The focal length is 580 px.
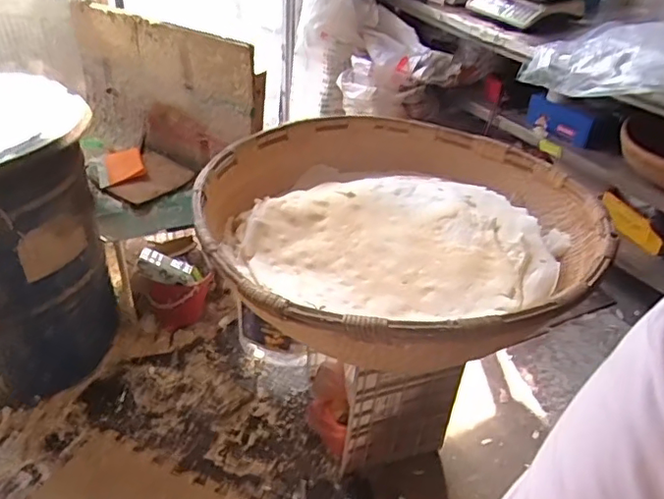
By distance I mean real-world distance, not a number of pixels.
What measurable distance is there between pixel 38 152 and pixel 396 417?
105.7 centimetres

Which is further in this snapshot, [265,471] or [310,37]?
[310,37]

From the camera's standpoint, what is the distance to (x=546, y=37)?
2.154m

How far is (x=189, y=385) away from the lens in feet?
5.793

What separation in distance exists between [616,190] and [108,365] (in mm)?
1873

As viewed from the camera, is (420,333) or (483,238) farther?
(483,238)

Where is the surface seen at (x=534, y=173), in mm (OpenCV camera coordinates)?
(500, -187, 1424)

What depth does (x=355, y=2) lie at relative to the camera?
2.515 meters

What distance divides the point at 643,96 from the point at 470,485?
1223 millimetres

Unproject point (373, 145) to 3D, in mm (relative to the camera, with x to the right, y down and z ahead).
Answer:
(113, -280, 1561)

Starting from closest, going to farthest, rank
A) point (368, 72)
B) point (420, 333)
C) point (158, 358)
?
1. point (420, 333)
2. point (158, 358)
3. point (368, 72)

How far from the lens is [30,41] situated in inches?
65.59

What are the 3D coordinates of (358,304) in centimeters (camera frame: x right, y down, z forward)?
(5.1, 10.6, 112.2)

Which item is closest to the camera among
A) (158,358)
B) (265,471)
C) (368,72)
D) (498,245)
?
(498,245)

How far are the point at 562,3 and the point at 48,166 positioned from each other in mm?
1971

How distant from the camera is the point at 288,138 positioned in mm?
1479

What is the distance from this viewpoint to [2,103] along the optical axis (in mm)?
1520

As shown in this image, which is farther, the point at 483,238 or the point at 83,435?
the point at 83,435

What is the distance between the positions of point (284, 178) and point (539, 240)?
0.645 metres

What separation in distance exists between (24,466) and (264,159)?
3.383ft

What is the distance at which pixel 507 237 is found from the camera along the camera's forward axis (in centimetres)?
124.2

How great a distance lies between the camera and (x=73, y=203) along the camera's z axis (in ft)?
5.016

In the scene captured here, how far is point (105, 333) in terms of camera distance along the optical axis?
1.780 m
